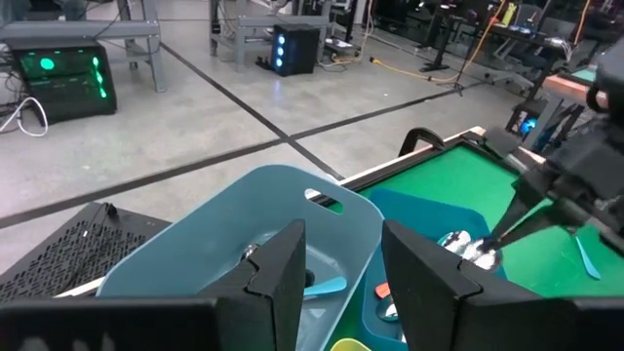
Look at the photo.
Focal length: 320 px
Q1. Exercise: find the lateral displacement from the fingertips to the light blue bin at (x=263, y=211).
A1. left by 8.2 centimetres

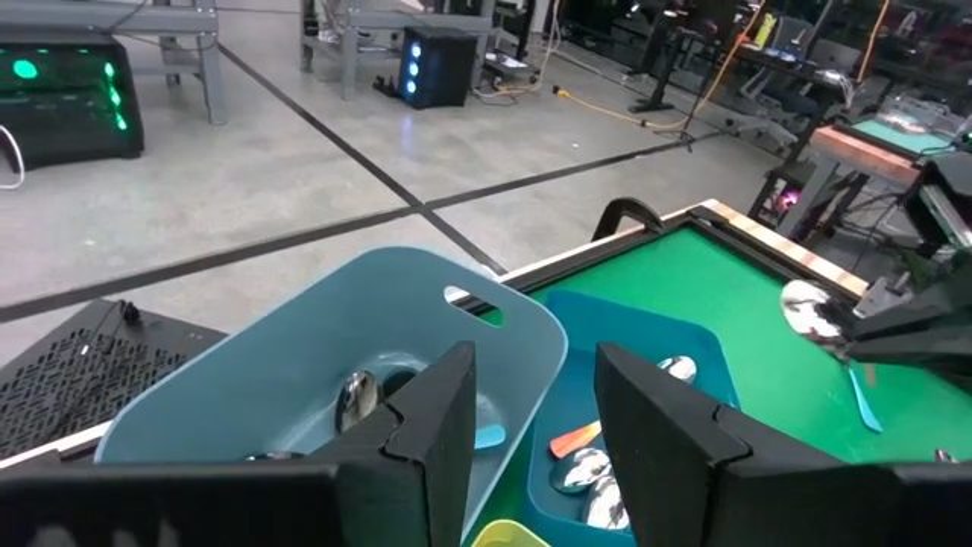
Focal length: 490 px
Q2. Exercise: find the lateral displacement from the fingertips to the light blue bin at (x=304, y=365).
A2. left by 15.4 centimetres

